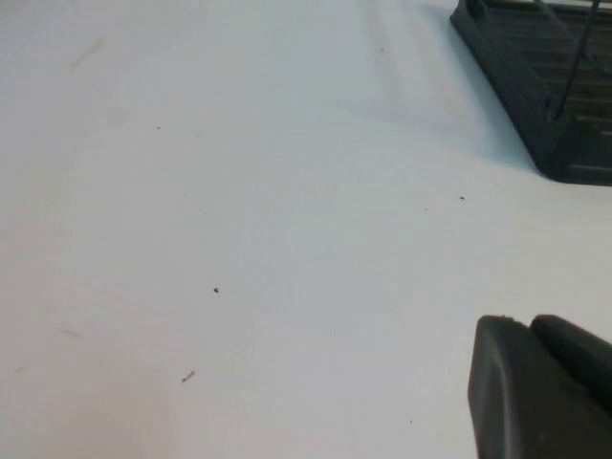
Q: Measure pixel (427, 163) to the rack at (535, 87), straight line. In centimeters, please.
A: ~10.4 cm
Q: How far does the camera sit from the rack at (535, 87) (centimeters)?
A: ~42.8 cm
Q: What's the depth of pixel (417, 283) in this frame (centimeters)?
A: ~31.6 cm
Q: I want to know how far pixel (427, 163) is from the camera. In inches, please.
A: ~15.9 in
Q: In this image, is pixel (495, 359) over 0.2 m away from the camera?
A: No
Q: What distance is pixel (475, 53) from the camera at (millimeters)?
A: ~538 mm
